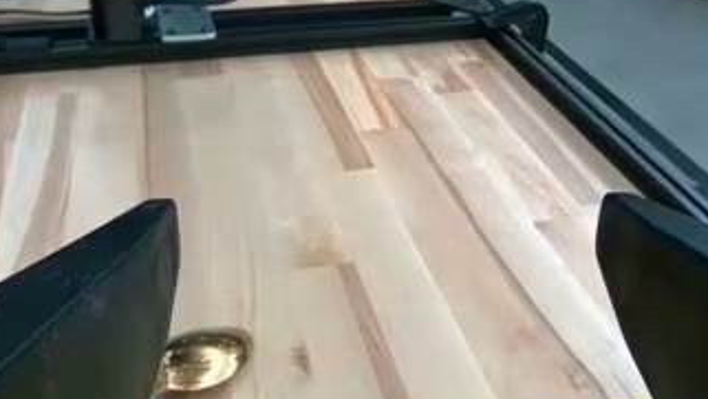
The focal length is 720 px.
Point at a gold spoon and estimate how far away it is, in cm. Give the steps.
Location: (206, 353)
Opposite edges: (202, 331), (205, 389)
Span in pixels = sqrt((205 - 202)^2 + (389 - 331)^2) = 58 px
Real span ≈ 3.2 cm
Depth = focal length * real span / span in pixels = 720 * 3.2 / 58 = 39.7 cm
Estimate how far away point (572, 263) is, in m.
0.460
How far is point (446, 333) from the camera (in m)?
0.406
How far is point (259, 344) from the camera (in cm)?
39.2
